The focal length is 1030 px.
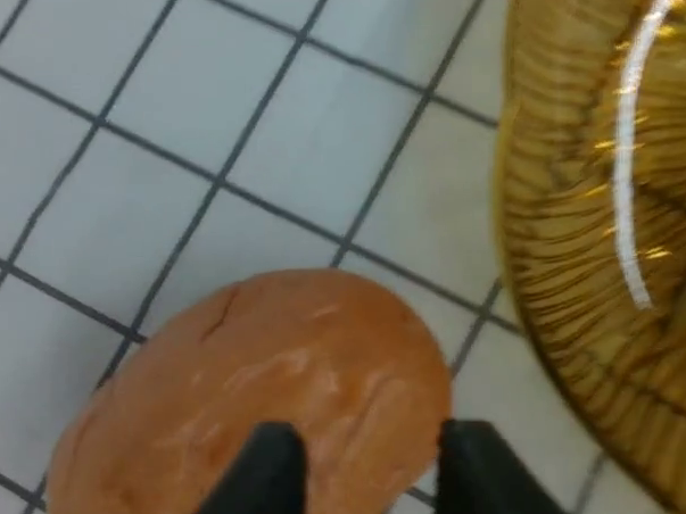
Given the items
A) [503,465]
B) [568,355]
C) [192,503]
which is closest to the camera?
[503,465]

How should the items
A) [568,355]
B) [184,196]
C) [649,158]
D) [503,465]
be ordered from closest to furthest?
1. [503,465]
2. [568,355]
3. [649,158]
4. [184,196]

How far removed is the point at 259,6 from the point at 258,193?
58 millimetres

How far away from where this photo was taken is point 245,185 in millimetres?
281

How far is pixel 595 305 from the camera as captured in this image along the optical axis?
0.810 feet

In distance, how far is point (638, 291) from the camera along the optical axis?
0.827 ft

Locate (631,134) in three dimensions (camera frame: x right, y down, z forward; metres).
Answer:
(0.074, -0.031, 0.262)

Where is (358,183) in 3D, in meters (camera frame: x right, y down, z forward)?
(0.004, -0.020, 0.276)

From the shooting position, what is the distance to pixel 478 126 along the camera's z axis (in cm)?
27.6

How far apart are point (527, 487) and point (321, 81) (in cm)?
20.3

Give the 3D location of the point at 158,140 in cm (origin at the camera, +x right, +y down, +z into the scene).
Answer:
(-5.2, -3.3, 29.0)

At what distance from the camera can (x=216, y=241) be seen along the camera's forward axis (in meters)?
0.28

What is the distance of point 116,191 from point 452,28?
10.4 cm

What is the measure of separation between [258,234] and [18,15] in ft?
0.35

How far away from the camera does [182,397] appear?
0.21 meters

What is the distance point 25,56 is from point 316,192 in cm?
10.0

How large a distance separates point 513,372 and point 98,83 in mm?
145

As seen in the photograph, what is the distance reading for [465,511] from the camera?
0.10 meters

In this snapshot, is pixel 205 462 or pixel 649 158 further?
pixel 649 158

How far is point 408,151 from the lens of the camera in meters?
0.28

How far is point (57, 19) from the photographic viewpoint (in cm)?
30.7

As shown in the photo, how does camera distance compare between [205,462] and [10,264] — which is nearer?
[205,462]
